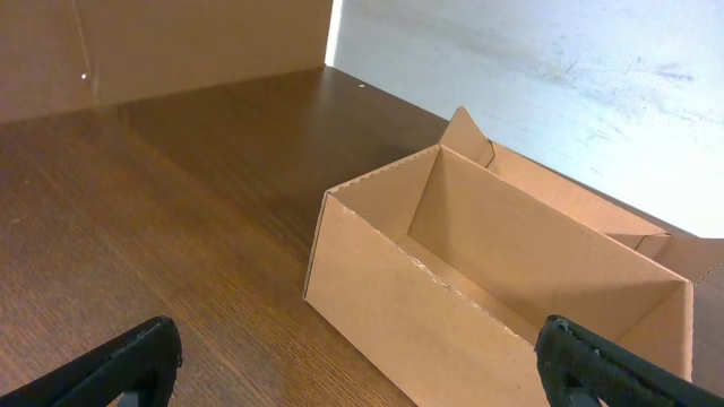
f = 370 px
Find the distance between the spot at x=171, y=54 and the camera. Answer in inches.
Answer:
18in
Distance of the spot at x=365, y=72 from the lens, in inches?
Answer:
28in
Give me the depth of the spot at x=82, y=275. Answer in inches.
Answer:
10in
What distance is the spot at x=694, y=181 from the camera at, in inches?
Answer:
19in
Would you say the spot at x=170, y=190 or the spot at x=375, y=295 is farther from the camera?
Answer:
The spot at x=170, y=190
